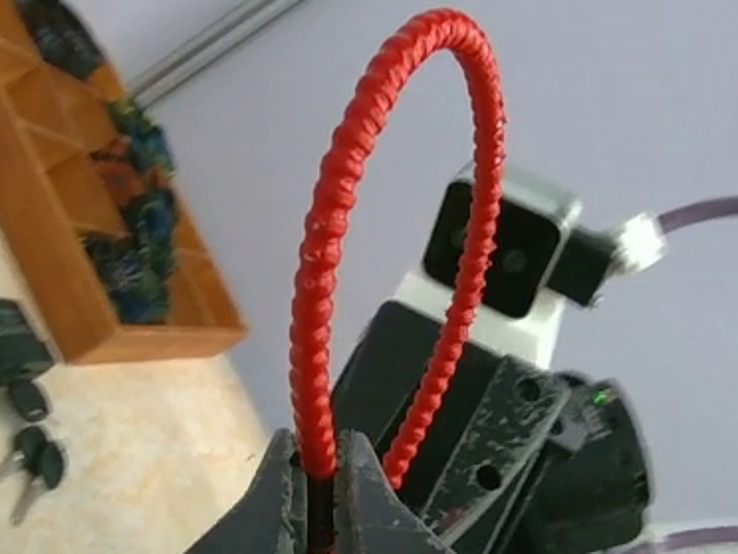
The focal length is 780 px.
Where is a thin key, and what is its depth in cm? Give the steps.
Location: (30, 437)
Endpoints: (1, 481), (39, 430)
Size in the image = √((39 − 1)² + (481 − 430)²) = 64 px
Physical size ≈ 3.8 cm
Distance = focal length × physical size ÷ size in the image = 780 × 3.8 ÷ 64 = 46.3 cm
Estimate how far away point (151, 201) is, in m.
0.590
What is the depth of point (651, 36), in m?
0.773
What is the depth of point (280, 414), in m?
0.850
